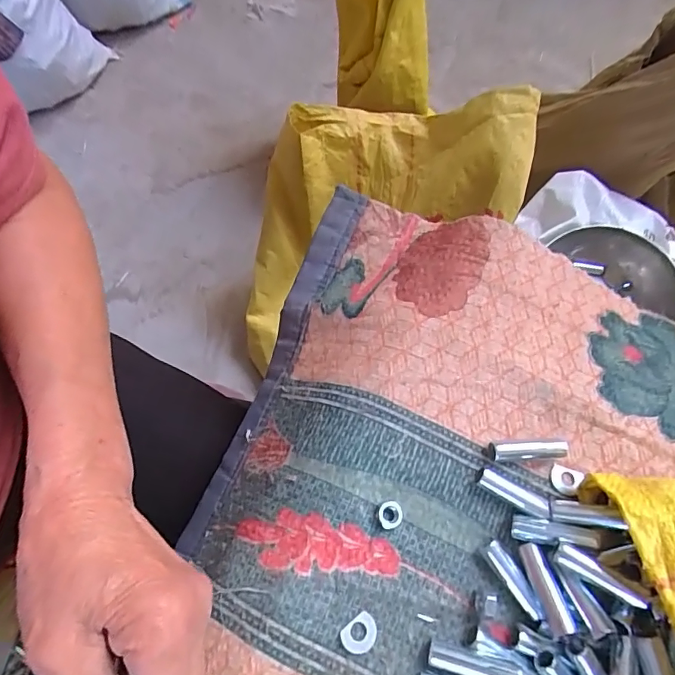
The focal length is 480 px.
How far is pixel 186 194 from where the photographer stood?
846 millimetres

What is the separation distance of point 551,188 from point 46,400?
1.853 ft

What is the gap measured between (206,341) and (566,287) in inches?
23.56

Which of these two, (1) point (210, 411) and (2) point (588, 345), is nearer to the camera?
(2) point (588, 345)

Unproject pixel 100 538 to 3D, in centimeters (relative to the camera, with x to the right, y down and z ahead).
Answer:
(-10.1, 8.5, 20.3)

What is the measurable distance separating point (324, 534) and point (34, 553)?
0.130m

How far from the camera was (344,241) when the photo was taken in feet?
1.148

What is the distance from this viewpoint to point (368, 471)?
264 millimetres

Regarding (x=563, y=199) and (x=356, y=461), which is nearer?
(x=356, y=461)

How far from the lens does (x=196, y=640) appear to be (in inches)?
7.62

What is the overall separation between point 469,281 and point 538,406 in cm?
8.8

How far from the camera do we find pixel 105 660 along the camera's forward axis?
0.618ft

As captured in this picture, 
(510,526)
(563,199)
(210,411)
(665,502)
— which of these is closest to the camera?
(665,502)

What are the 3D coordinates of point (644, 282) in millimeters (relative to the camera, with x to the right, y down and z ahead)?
(331, -59, 516)

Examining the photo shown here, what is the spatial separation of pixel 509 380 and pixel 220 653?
0.210 metres

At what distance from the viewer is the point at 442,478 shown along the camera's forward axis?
26.7cm

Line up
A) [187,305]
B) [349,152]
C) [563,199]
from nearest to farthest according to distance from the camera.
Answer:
[563,199], [349,152], [187,305]

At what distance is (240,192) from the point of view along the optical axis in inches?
33.48

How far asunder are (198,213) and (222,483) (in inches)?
24.98

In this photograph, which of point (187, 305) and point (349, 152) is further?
point (187, 305)

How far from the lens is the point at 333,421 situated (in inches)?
11.00

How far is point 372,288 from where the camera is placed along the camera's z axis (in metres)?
0.324

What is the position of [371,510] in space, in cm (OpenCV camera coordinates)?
(1.8, 9.3, 25.6)
